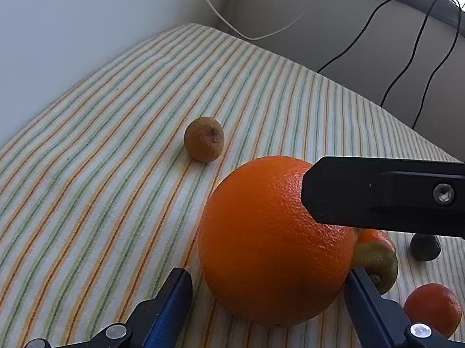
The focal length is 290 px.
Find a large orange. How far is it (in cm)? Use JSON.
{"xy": [275, 266], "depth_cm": 9.6}
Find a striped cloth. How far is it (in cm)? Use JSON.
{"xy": [72, 226], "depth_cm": 11.5}
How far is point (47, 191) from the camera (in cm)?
11.9
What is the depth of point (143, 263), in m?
0.121
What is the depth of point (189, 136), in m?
0.164
